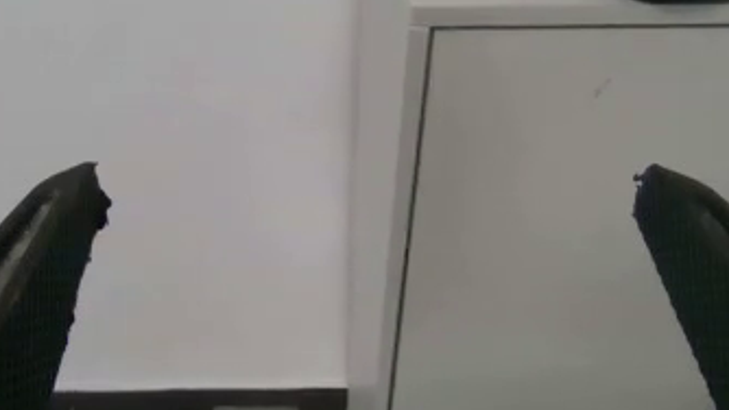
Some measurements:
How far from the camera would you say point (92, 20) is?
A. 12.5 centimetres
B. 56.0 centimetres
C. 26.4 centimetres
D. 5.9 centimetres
B
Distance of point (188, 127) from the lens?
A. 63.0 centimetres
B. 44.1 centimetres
A
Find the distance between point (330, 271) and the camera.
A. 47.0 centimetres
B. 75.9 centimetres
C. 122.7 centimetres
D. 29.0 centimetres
B
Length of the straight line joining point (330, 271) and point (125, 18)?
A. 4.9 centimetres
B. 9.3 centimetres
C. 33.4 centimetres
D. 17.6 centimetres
C
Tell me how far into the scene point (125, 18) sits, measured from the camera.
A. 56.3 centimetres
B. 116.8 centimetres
A
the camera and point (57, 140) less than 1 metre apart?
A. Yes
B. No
A
